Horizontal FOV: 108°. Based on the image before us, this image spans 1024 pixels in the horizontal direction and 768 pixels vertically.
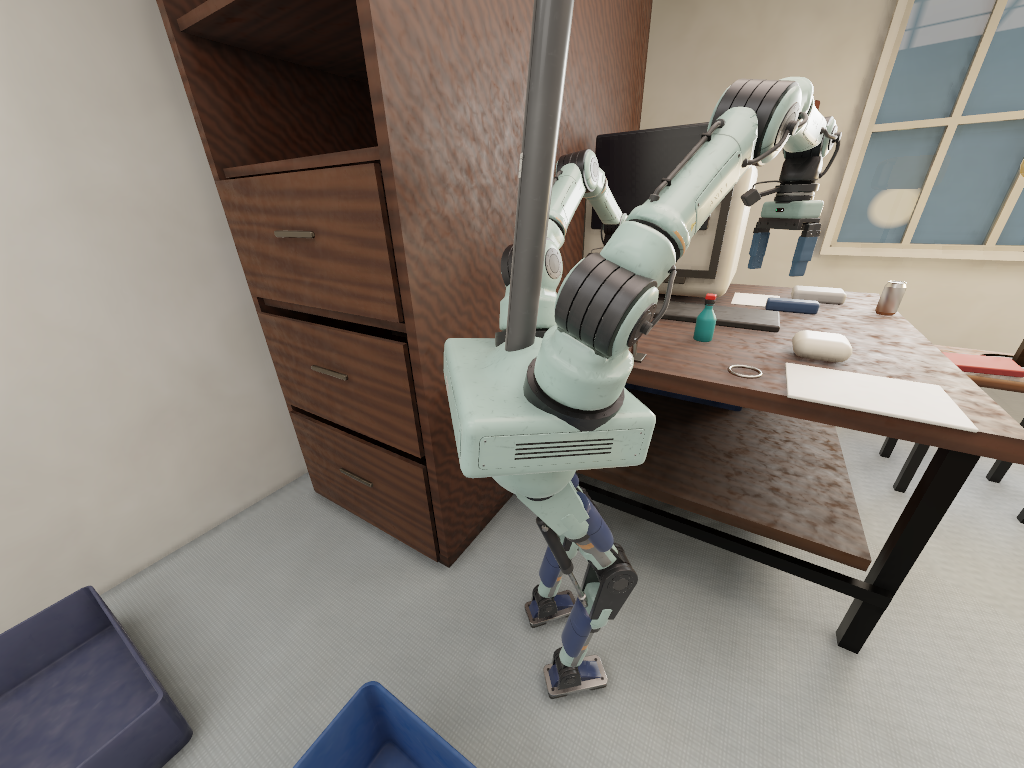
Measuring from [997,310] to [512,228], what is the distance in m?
3.150

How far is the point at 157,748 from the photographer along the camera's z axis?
2.795 ft

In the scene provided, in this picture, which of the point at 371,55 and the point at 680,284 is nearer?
the point at 371,55

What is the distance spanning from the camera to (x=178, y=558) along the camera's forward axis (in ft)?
4.588

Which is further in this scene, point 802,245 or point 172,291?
point 172,291

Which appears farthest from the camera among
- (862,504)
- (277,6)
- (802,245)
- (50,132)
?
(862,504)

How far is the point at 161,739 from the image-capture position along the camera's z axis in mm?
855

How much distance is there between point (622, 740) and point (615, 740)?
17 millimetres

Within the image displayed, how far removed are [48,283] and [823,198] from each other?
3.792m

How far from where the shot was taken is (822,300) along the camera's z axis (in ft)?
5.173

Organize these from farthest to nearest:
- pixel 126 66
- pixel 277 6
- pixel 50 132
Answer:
pixel 126 66 → pixel 50 132 → pixel 277 6

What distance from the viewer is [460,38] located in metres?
0.883

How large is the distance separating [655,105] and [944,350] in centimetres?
240.8

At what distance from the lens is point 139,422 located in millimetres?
1265

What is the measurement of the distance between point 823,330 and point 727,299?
475mm

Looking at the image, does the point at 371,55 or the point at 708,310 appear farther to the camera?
the point at 708,310

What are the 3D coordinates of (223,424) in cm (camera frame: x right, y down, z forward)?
(-113.3, 15.9, 148.2)

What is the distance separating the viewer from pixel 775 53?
2.382 metres

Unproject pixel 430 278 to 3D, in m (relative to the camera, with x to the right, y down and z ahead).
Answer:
(-0.208, -0.269, 0.961)

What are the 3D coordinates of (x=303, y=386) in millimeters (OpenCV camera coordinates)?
(-751, 9, 1358)

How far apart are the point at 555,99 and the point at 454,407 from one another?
460mm

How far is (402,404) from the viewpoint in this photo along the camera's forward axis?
42.55 inches

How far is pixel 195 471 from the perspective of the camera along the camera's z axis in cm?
143.4
